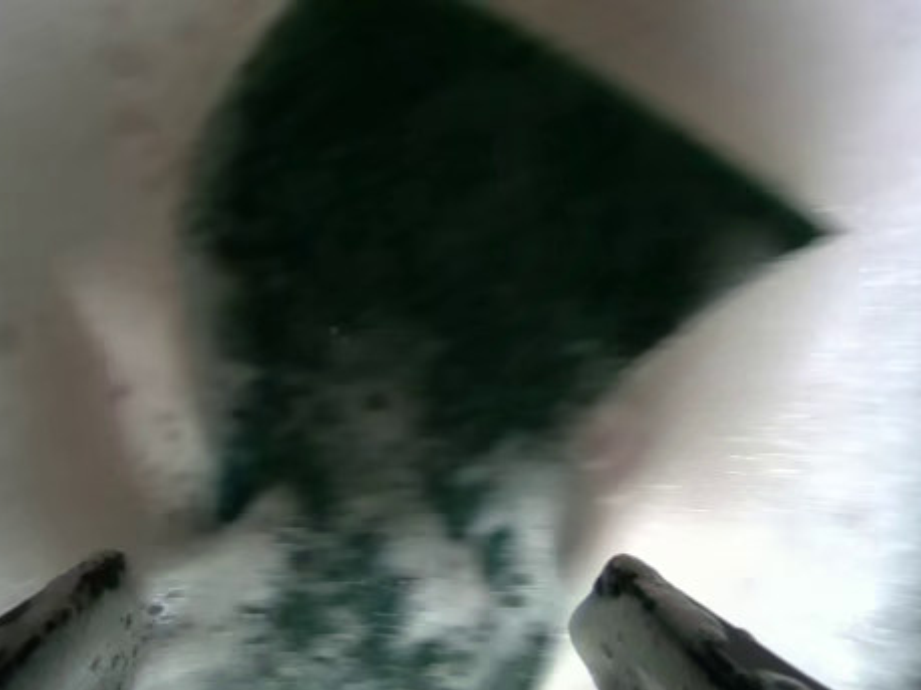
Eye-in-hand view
| the green sponge seen at (462,301) side-to-side offset | right 1.4 cm |
| the green sponge seen at (462,301) camera distance | 9.1 cm |
